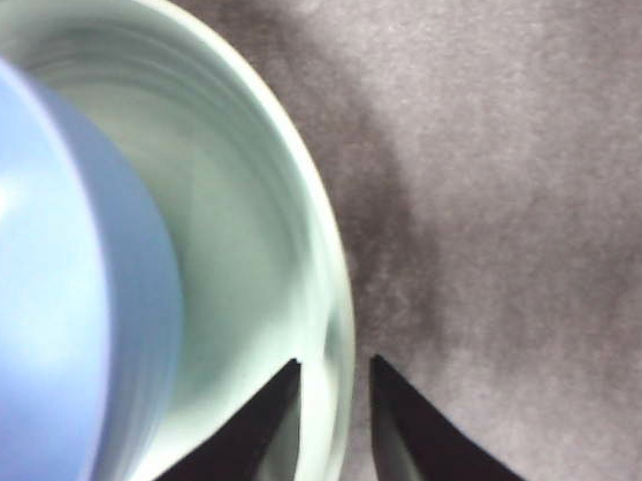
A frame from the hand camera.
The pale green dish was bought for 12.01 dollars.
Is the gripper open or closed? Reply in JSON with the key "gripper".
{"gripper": "open"}
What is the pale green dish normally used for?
Holding or serving food
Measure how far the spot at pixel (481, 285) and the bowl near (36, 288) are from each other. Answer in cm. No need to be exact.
14 cm
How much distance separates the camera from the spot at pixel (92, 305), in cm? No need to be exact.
16 cm, roughly.
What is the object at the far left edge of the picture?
A blue bowl
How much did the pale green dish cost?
12.01 dollars
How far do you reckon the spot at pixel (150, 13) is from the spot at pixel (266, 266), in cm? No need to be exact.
About 7 cm apart.
